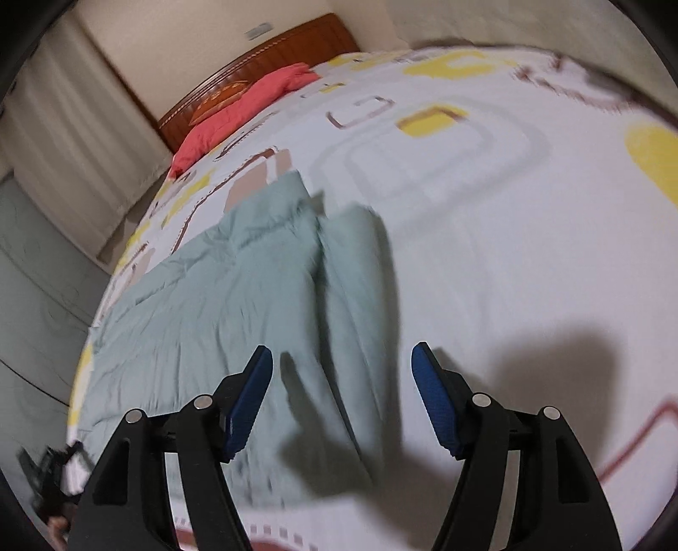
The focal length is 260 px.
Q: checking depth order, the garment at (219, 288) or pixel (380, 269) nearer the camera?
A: Pixel (380, 269) is nearer the lens.
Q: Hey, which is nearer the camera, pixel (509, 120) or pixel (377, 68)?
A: Pixel (509, 120) is closest.
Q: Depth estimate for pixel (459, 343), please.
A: Looks like 12.7 cm.
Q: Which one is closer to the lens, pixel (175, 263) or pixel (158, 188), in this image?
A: Pixel (175, 263) is nearer.
